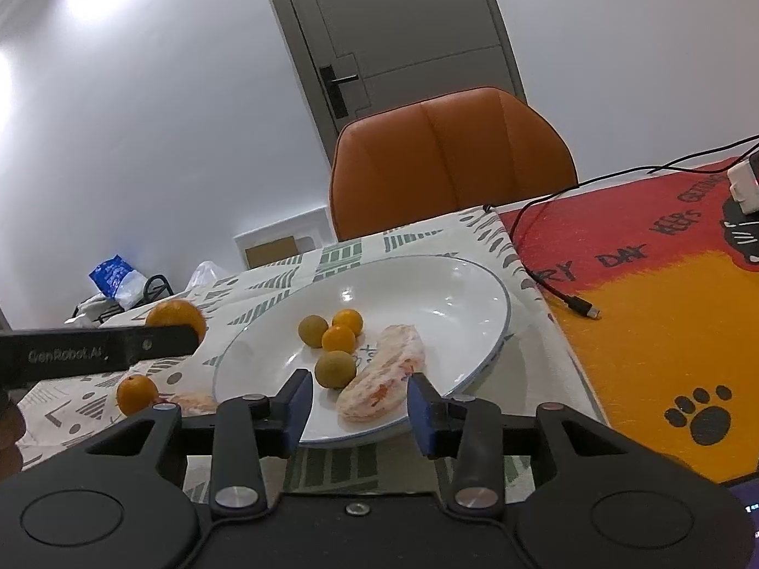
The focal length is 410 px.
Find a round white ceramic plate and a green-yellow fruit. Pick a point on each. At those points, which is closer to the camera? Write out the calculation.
Round white ceramic plate: pixel (456, 304), depth ≈ 29.1 cm
Green-yellow fruit: pixel (335, 369), depth ≈ 26.3 cm
Compare the depths: 26.3 < 29.1
Closer: green-yellow fruit
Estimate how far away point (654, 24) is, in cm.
54.6
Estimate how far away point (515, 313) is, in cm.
26.7
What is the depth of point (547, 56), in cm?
115.1
